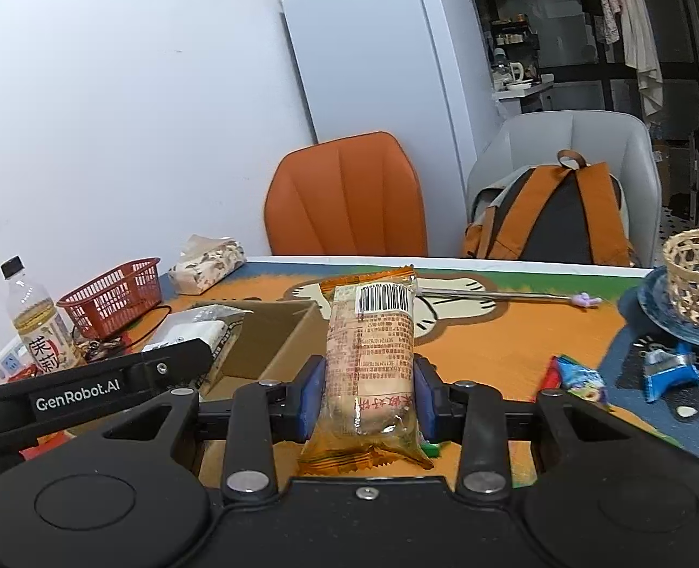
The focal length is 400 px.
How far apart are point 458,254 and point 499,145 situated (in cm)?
43.4

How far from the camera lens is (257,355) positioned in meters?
0.40

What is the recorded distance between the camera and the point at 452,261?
58.0 centimetres

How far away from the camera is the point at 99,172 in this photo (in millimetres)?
776

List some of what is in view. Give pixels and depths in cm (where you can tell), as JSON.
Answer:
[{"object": "box", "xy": [275, 339]}, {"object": "blue plate", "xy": [648, 301], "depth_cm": 31.8}, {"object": "tea bottle", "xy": [40, 323], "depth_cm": 37.9}, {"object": "orange-wrapped biscuit pack", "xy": [371, 361], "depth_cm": 13.8}, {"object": "red basket", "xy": [113, 296], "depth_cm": 62.5}]

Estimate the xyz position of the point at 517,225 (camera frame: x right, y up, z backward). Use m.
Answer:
(0.326, 0.113, -0.733)

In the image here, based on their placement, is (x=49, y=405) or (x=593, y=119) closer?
(x=49, y=405)

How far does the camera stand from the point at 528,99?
5.741 feet

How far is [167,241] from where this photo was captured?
94.7cm

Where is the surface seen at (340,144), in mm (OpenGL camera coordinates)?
(-31, 432, -1204)

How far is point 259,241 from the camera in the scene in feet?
3.90

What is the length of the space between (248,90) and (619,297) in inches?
43.80

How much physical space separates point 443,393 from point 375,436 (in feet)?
0.12

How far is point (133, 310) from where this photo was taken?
67.7cm

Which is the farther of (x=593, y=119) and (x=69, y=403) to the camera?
(x=593, y=119)

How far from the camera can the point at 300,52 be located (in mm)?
1162

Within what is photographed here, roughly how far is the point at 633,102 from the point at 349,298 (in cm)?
324.8

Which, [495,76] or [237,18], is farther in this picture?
[495,76]
